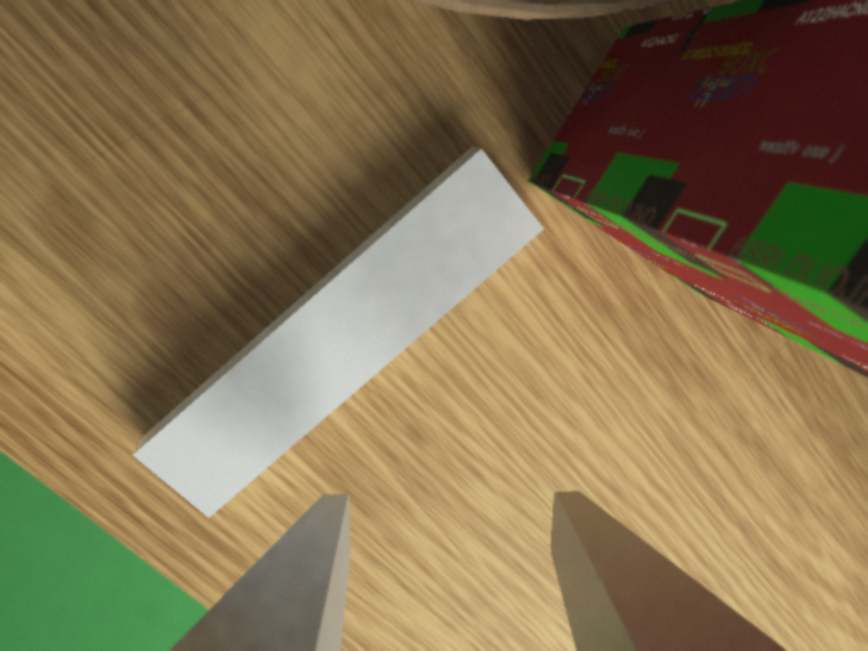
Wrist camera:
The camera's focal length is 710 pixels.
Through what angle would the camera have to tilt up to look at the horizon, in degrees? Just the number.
70
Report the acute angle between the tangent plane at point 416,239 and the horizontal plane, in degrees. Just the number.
0
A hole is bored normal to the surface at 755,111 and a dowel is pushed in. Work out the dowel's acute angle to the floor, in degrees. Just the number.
0
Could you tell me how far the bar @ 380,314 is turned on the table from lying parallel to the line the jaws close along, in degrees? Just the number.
40
